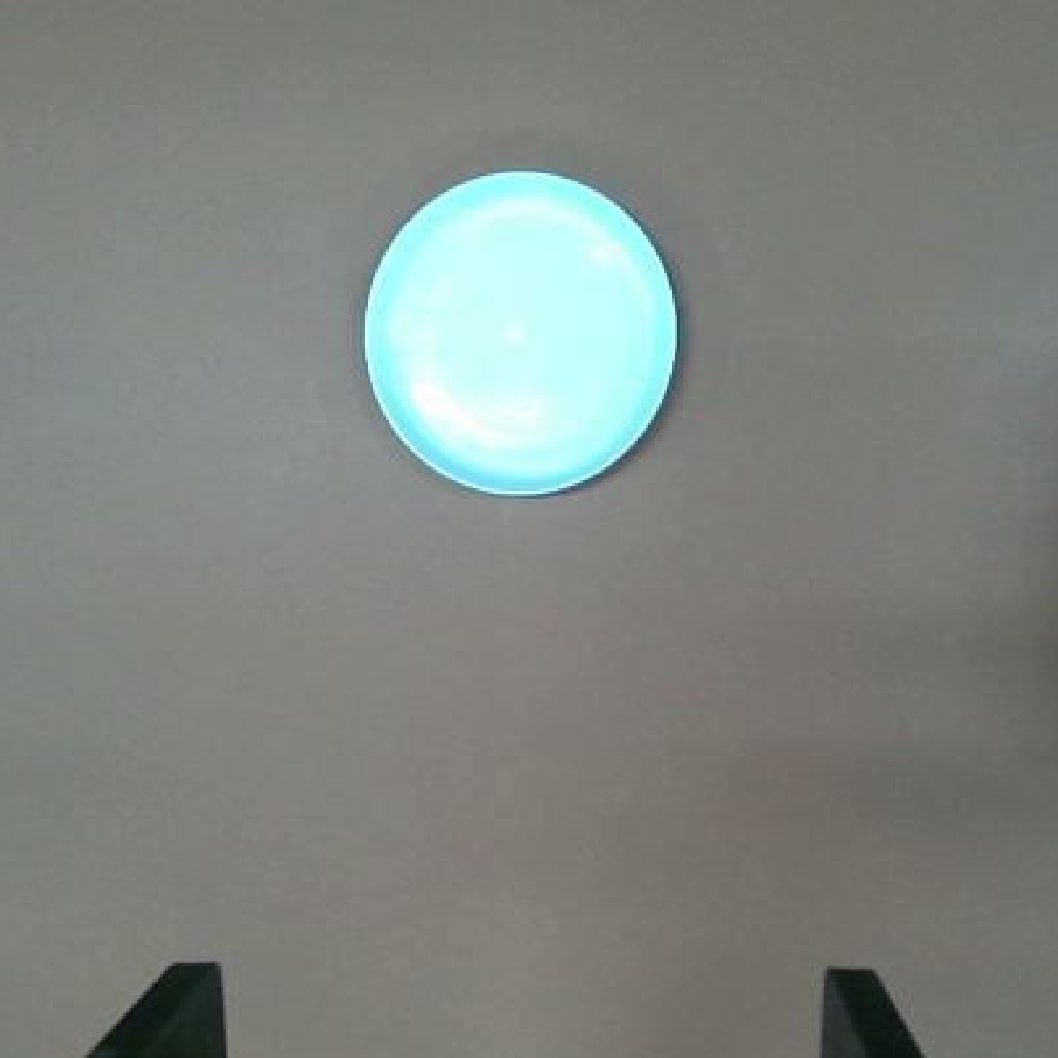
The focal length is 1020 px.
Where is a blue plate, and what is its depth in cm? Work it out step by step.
Pixel: (521, 308)
Edges: (521, 171), (521, 494)
Size in pixels = 494 - 171 = 323 px
Actual size: about 18.7 cm
Depth = focal length * actual size / size in pixels = 1020 * 18.7 / 323 = 59.1 cm
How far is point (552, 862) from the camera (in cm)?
66.2
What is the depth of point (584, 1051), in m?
0.678
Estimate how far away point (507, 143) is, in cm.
60.2
